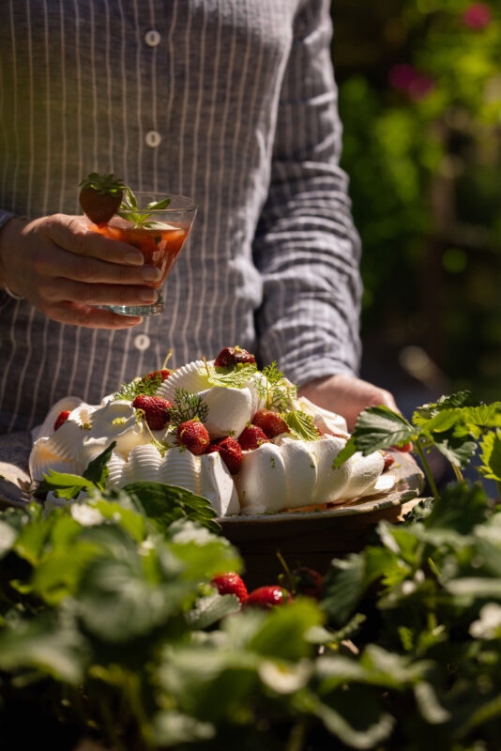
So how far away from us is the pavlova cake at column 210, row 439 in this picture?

Its depth is about 96.8 centimetres.

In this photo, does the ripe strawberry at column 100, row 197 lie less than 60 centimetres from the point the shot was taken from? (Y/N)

N

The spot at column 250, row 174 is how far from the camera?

It's 130.4 centimetres away.

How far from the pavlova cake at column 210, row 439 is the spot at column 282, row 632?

About 36.0 centimetres, straight-line.

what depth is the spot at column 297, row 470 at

The depth is 93.6 centimetres.

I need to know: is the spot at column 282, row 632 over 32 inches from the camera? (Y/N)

N

